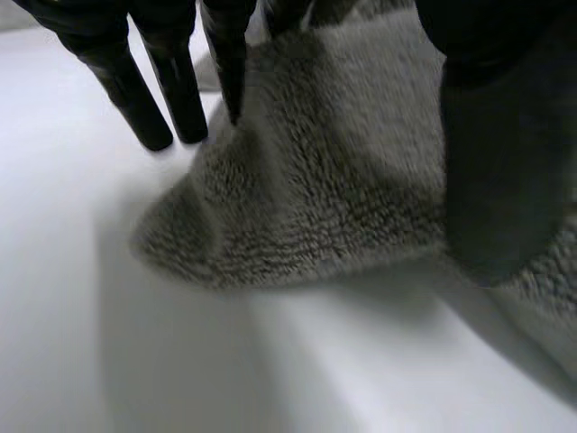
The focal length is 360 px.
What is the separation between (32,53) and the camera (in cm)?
42.1

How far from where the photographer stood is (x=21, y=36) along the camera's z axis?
486 mm
